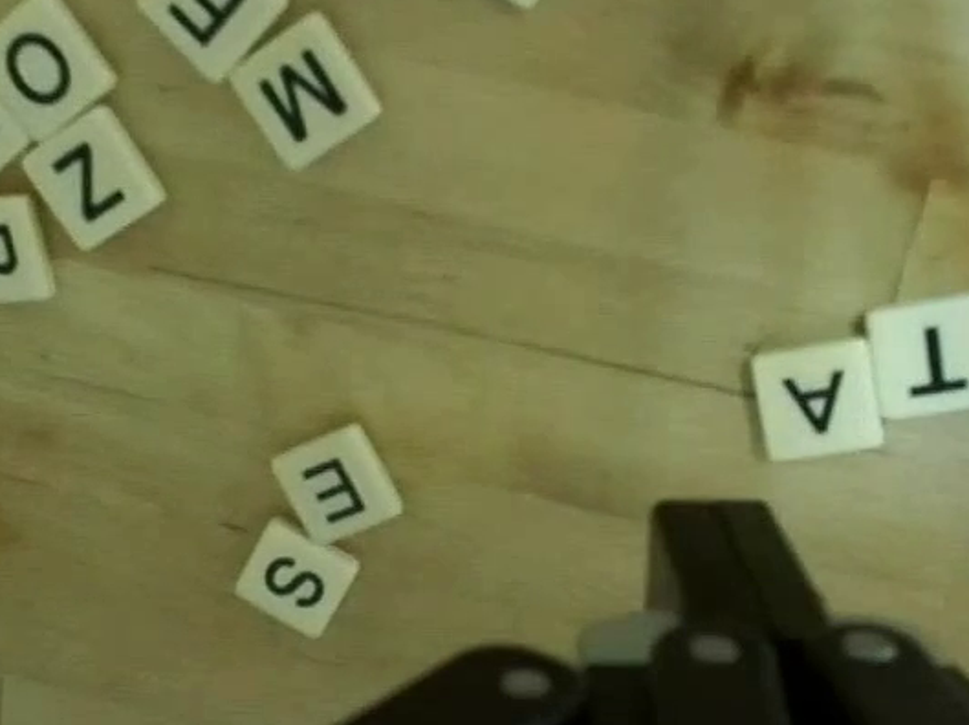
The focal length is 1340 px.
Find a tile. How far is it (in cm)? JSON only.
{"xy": [819, 400], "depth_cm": 22.1}
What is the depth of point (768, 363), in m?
0.220
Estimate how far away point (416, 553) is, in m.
0.252
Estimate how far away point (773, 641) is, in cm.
13.3
